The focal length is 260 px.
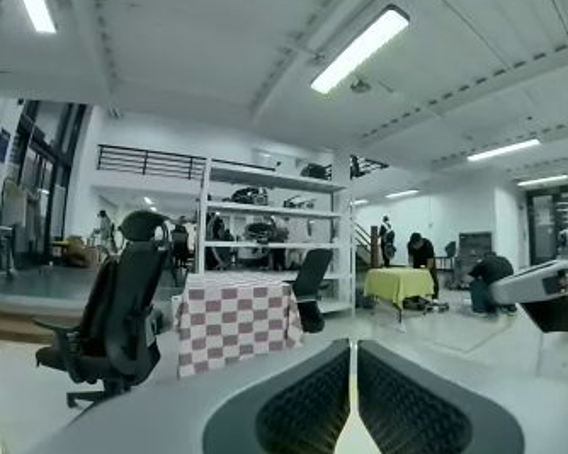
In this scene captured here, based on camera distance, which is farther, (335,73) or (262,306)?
(335,73)

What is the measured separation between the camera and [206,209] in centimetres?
273.2

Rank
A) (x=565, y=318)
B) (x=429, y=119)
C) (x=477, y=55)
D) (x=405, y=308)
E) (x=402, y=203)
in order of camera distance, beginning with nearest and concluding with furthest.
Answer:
(x=565, y=318), (x=477, y=55), (x=429, y=119), (x=405, y=308), (x=402, y=203)

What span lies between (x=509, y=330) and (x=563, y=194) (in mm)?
4064

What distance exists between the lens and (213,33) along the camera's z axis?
6.879 feet

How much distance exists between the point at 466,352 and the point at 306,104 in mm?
3492

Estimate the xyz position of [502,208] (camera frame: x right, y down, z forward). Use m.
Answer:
(4.626, -0.375, 4.177)

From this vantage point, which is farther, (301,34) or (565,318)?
(301,34)

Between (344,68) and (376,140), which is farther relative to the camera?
(376,140)

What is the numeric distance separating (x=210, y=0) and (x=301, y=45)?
875 mm

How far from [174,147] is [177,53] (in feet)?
18.75

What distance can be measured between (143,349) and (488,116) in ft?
14.48

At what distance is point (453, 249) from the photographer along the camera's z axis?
4.90 meters

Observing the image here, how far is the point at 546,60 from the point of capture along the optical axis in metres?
1.36

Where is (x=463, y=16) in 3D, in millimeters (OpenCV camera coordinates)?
(1373, -1791, 1377)

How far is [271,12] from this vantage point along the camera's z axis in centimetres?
181.3

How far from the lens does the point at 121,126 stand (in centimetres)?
721.6

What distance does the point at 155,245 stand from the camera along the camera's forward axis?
4.160 feet

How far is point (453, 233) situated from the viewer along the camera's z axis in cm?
493.2

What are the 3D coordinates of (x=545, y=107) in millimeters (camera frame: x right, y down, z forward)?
(3399, -1642, 2071)

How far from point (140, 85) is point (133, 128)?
5.25m

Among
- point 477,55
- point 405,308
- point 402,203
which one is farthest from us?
point 402,203

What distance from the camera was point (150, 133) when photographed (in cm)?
743.2
